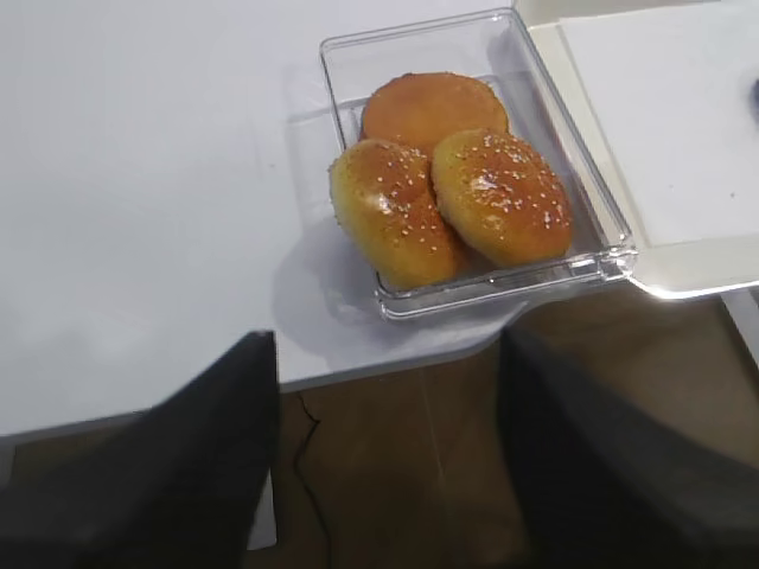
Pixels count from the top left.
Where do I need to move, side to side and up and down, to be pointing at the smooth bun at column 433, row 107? right by 3.5 centimeters; up by 2.5 centimeters
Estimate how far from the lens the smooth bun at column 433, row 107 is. 36.6 centimeters
